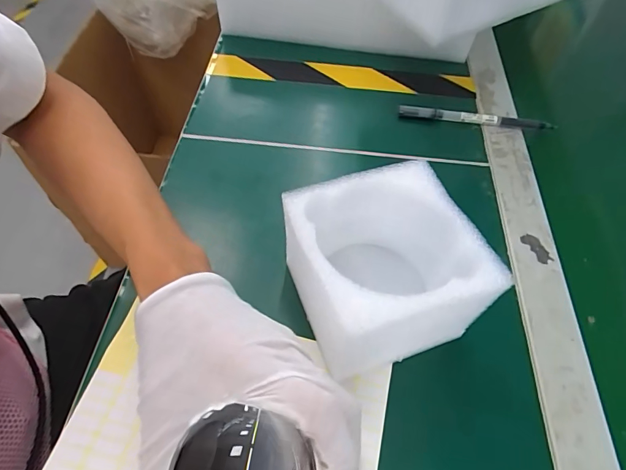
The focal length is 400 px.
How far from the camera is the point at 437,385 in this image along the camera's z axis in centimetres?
28.1

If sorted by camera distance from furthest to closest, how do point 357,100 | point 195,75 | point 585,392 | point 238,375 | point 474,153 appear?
point 195,75 > point 357,100 > point 474,153 > point 585,392 > point 238,375

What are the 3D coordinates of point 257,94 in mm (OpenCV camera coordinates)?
(-67, -169, 478)

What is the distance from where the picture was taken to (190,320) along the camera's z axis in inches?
8.75

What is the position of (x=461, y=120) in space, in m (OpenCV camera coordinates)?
(0.157, -0.121, 0.424)

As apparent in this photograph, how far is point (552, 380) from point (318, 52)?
1.355 ft

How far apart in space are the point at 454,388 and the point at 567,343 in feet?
0.30

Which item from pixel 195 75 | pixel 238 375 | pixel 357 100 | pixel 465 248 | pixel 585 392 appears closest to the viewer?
pixel 238 375

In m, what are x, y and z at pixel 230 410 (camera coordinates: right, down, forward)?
(-0.040, 0.086, 0.195)

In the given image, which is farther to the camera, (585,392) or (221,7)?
(221,7)

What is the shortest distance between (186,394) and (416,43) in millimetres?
417

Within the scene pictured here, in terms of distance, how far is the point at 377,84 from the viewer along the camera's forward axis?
1.571 feet

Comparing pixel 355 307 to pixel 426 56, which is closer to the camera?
pixel 355 307

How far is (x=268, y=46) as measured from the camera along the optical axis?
1.643 ft

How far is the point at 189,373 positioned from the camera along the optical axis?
20.5 centimetres

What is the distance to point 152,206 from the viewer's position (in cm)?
28.5

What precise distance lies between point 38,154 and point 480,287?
36.5 cm

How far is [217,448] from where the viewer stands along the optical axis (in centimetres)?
18.8

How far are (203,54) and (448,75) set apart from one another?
88.1 cm

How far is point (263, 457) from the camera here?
184mm

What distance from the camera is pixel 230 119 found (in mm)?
523

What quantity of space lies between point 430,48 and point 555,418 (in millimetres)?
374

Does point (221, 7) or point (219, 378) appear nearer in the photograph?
point (219, 378)
